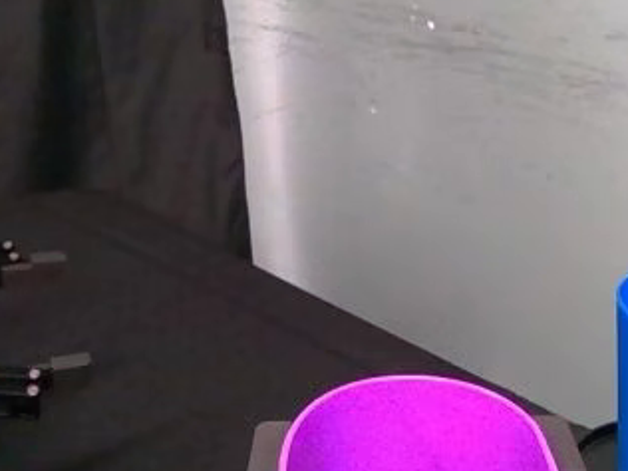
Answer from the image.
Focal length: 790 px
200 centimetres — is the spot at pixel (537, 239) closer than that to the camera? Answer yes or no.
yes
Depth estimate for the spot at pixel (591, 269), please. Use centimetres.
80.0 centimetres
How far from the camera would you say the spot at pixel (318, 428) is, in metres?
0.158 metres
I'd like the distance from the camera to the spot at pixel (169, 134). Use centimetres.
100.3 centimetres
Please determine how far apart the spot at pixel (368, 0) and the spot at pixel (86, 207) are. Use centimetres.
40.0 centimetres
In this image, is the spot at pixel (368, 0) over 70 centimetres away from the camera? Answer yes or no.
yes
